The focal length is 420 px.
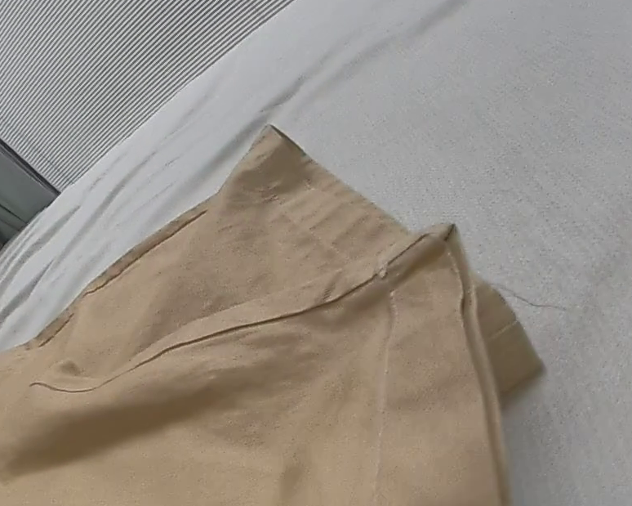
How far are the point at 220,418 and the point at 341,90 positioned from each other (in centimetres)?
27.0

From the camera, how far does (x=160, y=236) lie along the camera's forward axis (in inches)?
11.94

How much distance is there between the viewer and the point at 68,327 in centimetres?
29.8

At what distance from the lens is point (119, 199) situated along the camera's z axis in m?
0.500

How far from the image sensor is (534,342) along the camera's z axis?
0.114 metres

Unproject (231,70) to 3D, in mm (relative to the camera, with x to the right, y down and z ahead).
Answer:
(-125, -303, 673)

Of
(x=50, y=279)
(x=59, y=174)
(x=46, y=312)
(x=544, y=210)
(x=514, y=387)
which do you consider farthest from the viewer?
(x=59, y=174)

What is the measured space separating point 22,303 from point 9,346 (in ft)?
0.364

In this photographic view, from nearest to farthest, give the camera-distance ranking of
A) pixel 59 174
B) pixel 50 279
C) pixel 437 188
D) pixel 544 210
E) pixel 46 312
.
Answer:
pixel 544 210
pixel 437 188
pixel 46 312
pixel 50 279
pixel 59 174

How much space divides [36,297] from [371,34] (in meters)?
0.481

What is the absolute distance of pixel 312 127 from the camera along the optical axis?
0.984 feet

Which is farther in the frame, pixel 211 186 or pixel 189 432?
pixel 211 186

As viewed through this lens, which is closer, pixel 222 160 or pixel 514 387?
pixel 514 387

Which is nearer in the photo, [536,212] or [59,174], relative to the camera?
[536,212]

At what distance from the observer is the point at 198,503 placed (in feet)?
0.307

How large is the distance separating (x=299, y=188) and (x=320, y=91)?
136 mm

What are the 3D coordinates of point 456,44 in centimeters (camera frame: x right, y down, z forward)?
(9.4, -12.9, 26.4)

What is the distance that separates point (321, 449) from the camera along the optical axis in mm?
99

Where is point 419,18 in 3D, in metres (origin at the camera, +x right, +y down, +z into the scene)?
(0.090, -0.184, 0.329)

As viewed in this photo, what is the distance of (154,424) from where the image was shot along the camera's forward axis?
11.4 cm

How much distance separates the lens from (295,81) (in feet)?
1.286
